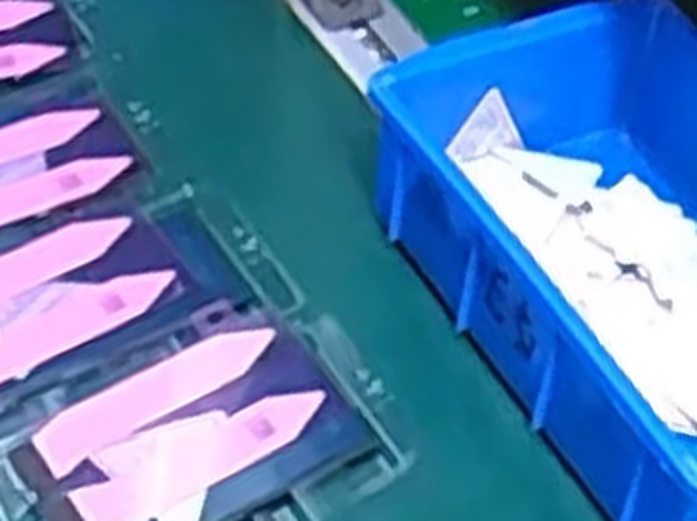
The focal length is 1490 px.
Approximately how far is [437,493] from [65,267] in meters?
0.15

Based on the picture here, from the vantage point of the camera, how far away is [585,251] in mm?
527

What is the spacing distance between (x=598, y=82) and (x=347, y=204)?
11.0 centimetres

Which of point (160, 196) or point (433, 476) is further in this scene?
point (160, 196)

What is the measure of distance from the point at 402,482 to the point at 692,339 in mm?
115

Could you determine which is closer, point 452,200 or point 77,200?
point 452,200

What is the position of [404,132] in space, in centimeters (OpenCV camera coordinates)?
(2.0, -4.5, 51.9)

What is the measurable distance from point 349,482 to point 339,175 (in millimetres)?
154

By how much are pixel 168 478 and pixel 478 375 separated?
0.11 meters

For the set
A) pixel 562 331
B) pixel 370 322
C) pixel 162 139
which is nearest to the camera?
pixel 562 331

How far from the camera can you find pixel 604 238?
1.760ft

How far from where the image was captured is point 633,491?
0.44 metres

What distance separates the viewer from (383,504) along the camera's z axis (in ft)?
1.56

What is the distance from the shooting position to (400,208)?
1.746 ft

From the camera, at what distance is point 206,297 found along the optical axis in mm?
526

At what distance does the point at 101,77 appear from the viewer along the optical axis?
0.60 metres

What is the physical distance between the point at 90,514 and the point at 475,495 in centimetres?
12.1

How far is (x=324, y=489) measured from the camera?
47.9 cm

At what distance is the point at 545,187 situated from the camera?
1.821 ft

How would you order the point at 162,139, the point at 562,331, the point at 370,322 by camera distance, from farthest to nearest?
the point at 162,139
the point at 370,322
the point at 562,331

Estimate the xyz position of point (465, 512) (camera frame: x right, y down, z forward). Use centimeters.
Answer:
(3.8, 8.1, 47.8)

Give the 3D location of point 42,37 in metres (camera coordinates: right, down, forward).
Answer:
(-0.123, -0.091, 0.612)

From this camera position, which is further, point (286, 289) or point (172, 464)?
point (286, 289)
